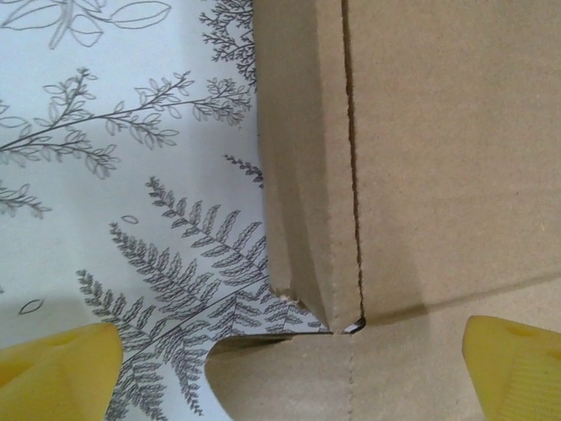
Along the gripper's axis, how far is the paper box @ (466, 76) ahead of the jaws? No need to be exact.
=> Approx. 0.06 m.
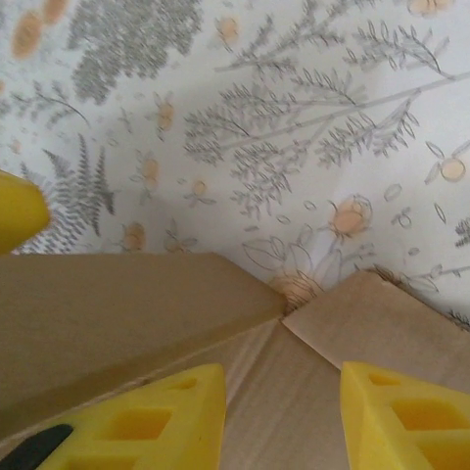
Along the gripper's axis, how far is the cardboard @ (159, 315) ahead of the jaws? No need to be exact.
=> Approx. 0.03 m.
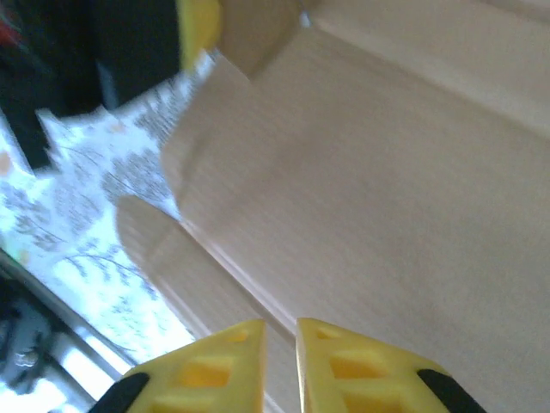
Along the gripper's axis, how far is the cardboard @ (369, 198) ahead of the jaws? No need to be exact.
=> Approx. 0.10 m.
